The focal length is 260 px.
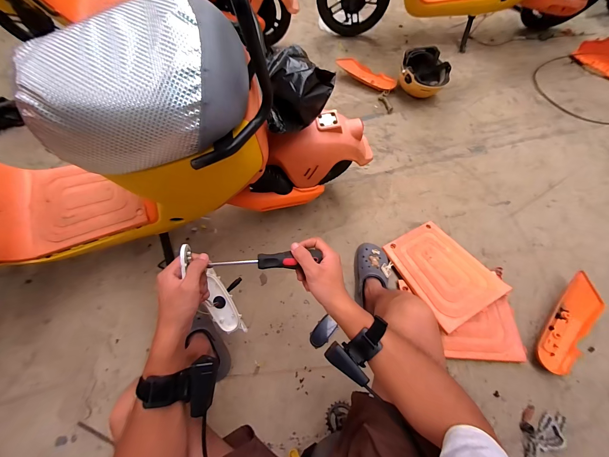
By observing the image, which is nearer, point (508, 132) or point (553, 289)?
point (553, 289)

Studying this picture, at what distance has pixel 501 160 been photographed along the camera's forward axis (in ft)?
3.670

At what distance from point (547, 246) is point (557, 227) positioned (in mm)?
101

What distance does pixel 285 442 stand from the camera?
2.341ft

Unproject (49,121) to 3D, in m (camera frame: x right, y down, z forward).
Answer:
(-0.376, -0.159, 0.384)

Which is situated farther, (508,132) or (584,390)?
(508,132)

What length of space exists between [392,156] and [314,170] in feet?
1.775

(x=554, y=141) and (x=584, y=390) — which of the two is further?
(x=554, y=141)

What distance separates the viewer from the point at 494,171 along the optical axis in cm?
109.5

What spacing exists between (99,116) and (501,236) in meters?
1.206

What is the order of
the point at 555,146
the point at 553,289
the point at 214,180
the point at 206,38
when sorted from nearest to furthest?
the point at 206,38 < the point at 214,180 < the point at 553,289 < the point at 555,146

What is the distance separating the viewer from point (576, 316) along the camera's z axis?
81.4 centimetres

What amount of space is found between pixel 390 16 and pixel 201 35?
5.757 ft

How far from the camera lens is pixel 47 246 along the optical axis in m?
0.763

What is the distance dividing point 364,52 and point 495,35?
80.5 cm

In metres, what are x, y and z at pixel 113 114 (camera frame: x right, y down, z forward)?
(-0.278, -0.167, 0.379)

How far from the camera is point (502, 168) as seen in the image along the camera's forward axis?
1.100 meters

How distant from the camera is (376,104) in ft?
4.129

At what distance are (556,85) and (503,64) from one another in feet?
0.903

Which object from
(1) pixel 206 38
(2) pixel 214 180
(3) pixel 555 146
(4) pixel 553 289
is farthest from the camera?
(3) pixel 555 146

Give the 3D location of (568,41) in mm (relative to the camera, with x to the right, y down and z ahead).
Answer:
(1508, -1072, 1487)

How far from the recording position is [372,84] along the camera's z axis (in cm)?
130.6

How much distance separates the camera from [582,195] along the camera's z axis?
102.2 cm
